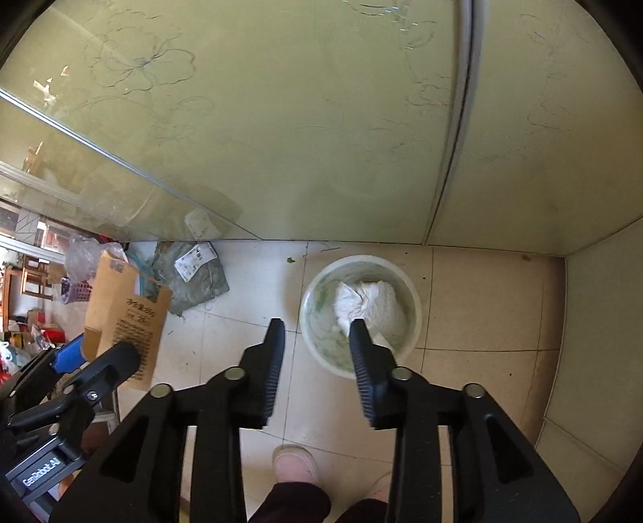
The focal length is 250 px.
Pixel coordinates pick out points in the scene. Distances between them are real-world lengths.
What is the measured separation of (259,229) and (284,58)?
1.203 ft

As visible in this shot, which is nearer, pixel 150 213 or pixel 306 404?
pixel 150 213

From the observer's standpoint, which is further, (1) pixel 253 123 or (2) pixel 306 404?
(2) pixel 306 404

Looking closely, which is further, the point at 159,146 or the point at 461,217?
the point at 461,217

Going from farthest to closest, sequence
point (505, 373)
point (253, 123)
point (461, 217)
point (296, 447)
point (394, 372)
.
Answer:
point (296, 447) → point (505, 373) → point (461, 217) → point (253, 123) → point (394, 372)

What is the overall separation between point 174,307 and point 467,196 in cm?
73.4

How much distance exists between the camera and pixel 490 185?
0.580 feet

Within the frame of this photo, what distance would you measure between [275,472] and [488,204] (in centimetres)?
67.4

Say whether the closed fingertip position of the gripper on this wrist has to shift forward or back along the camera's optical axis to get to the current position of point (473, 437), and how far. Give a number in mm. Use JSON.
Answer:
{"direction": "back", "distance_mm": 84}

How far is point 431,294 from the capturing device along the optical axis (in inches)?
17.23

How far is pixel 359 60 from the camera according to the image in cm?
9.2

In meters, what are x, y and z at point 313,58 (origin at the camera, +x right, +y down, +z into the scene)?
(0.000, -0.106, 0.095)

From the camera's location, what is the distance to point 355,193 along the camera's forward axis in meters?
0.253

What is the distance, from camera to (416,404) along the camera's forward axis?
6.1cm

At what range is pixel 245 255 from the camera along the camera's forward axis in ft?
2.040

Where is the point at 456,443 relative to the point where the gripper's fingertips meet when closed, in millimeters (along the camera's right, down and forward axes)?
(43, 18, -77)

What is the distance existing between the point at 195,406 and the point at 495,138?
216mm

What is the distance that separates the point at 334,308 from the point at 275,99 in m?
0.352

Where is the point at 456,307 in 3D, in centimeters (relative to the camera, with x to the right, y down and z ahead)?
(27.2, 8.0, 41.5)

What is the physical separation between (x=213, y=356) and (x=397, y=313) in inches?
19.90

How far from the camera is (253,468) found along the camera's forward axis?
51.4 centimetres

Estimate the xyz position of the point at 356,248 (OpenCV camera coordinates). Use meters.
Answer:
(0.088, -0.038, 0.515)

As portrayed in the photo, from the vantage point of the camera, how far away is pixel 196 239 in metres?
0.615

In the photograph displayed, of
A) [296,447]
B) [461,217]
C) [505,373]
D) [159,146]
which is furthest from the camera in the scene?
[296,447]

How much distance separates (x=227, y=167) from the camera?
0.222 m

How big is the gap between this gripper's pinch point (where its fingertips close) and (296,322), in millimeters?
430

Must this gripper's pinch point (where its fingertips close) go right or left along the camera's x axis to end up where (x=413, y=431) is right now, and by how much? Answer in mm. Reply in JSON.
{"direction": "right", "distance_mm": 25}
